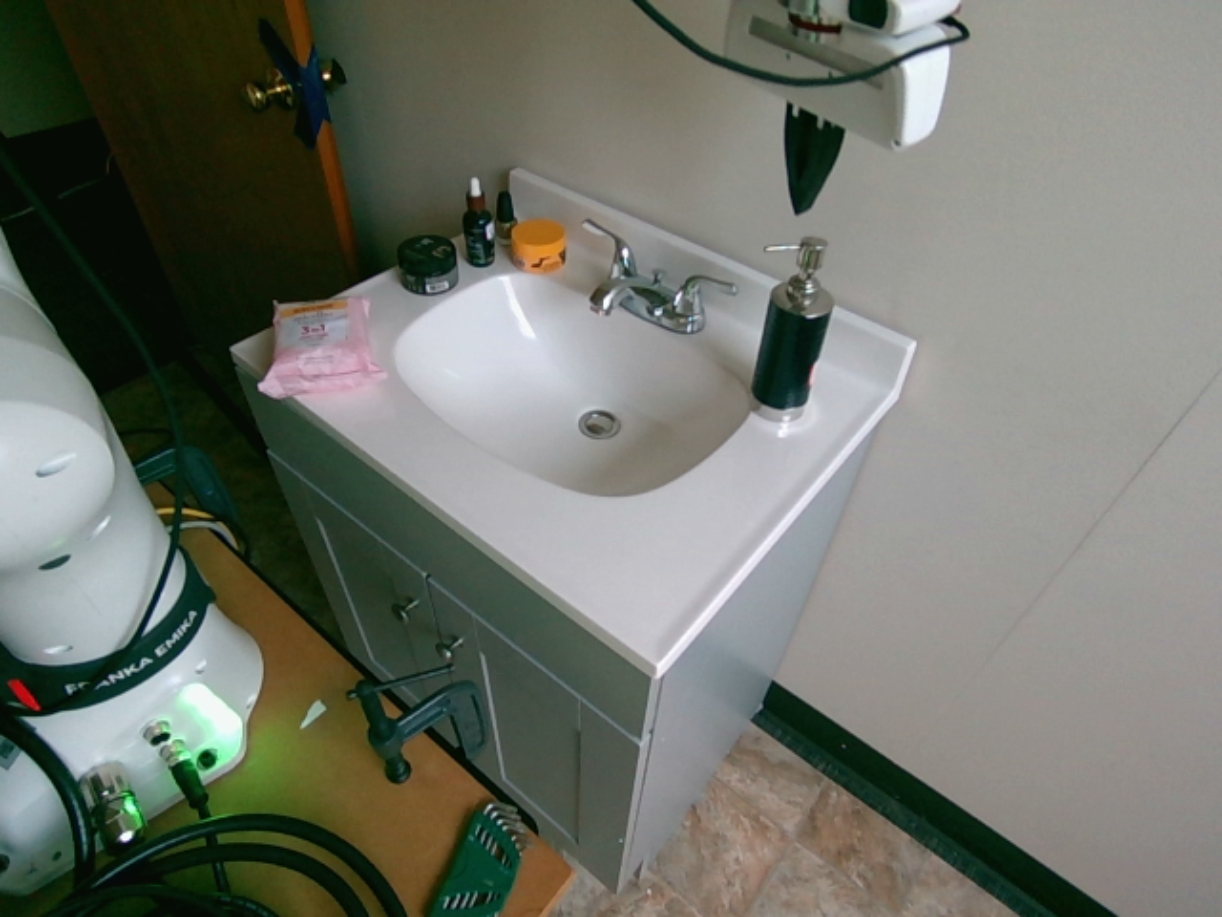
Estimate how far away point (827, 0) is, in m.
0.509
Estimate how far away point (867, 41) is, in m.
0.511
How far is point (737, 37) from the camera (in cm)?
62.0
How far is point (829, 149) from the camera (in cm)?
61.9
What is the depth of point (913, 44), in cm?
49.4
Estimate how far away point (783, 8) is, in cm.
56.8
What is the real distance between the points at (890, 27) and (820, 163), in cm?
14.1
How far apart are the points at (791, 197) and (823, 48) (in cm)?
13.0
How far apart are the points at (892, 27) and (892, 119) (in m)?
0.063
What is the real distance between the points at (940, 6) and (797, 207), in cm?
19.8
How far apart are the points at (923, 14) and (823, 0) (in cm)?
6.8
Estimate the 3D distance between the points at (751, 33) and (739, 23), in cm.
1.5
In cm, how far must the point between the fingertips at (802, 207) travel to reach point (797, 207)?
1.3
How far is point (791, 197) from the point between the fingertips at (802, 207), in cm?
1.7
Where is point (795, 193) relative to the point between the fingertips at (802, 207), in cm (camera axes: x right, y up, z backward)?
-1.1, 0.7, 1.6
